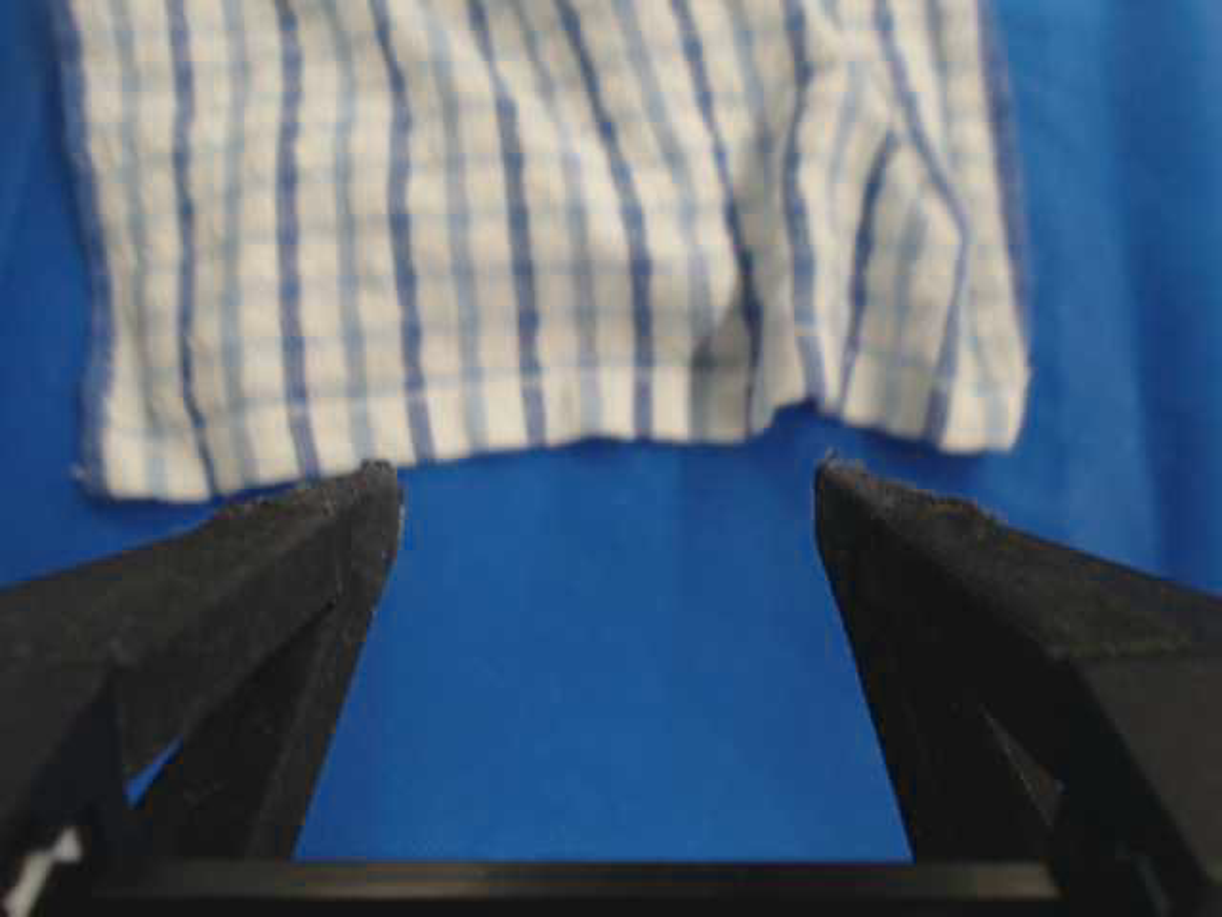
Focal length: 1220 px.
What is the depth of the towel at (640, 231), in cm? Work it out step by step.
Real span ≈ 23.8 cm
Edge pixels: (99, 252), (1005, 217)
Span in the image = sqrt((1005 - 99)^2 + (252 - 217)^2) = 907 px
Distance = focal length * real span / span in the image = 1220 * 23.8 / 907 = 32.0 cm
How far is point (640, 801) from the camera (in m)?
0.276
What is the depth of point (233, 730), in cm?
13.3
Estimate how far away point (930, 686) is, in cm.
13.4
